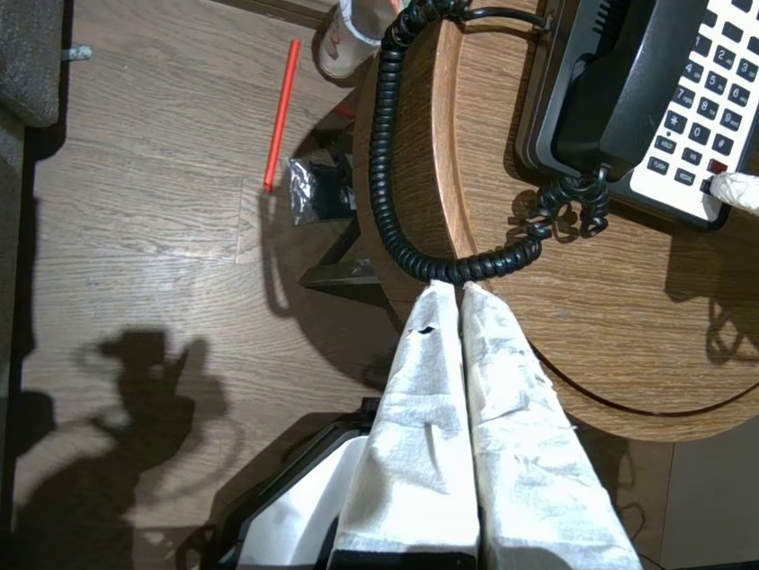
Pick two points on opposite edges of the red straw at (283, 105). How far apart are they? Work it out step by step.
True size ≈ 24.4 cm
Endpoints: (267, 192), (296, 38)
Size in pixels = sqrt((296 - 267)^2 + (192 - 38)^2) = 157 px
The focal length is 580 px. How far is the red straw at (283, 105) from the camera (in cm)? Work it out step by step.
Distance from the camera = focal length * true size / size in pixels = 580 * 24.4 / 157 = 90.1 cm
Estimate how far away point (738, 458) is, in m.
1.059
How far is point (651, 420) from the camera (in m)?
0.399
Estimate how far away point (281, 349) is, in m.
0.892
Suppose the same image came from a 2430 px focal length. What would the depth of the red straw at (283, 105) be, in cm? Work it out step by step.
Distance from the camera = focal length * true size / size in pixels = 2430 * 24.4 / 157 = 377.7 cm
